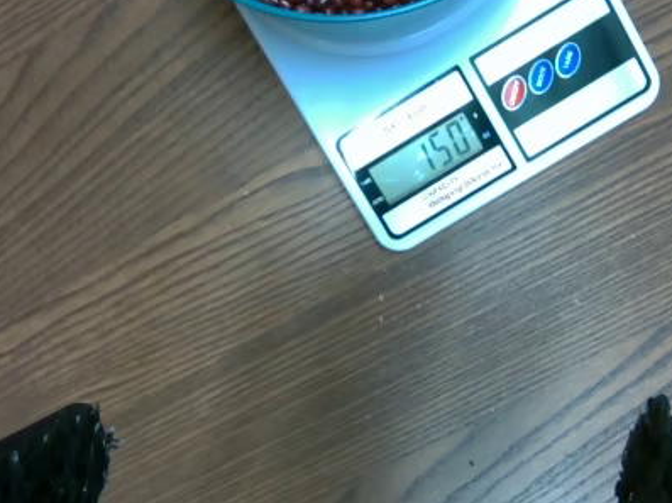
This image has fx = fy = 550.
**Question:** Give the fingertip-relative position of the white scale at (446, 107), gripper frame. Use cm. Answer in a sentence.
**Answer:** It's 3.3 centimetres right, 1.6 centimetres up and 18.7 centimetres forward.

**Question:** The display at (434, 154) right of the gripper? (Y/N)
**Answer:** Y

